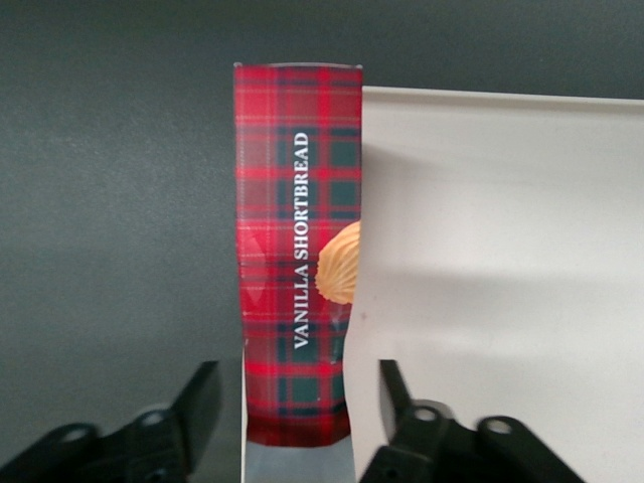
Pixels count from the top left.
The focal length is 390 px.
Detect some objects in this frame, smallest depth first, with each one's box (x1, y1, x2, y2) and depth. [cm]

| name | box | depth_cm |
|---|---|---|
| red tartan shortbread box | [234, 64, 362, 447] | 11.8 |
| white tray | [345, 88, 644, 482] | 23.6 |

